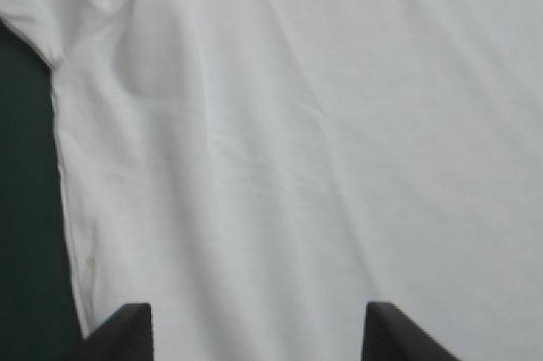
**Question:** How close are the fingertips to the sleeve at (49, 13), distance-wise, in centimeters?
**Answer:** I estimate 23.4 cm.

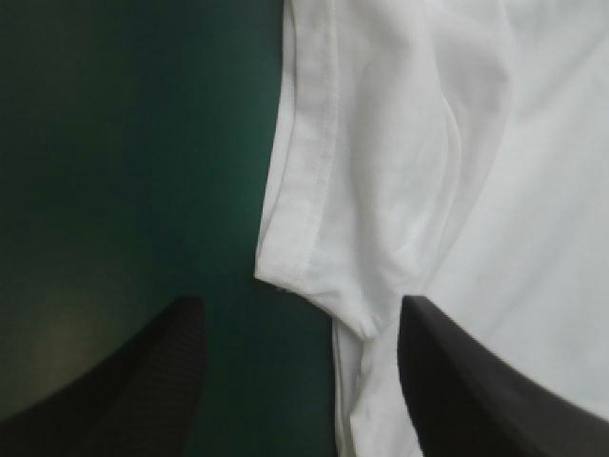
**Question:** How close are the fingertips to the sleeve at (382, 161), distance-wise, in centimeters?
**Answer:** I estimate 11.3 cm.

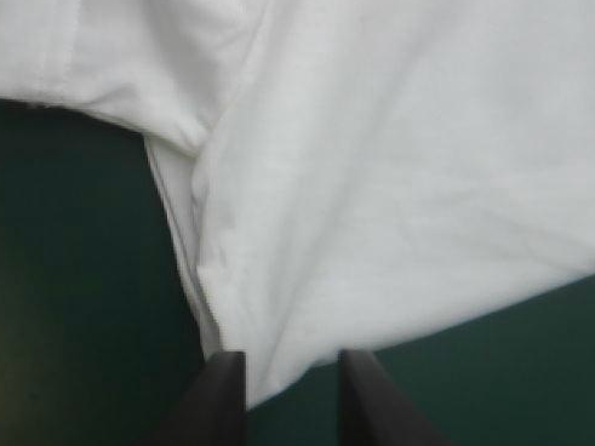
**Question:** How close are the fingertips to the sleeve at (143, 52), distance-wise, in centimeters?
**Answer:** I estimate 10.3 cm.

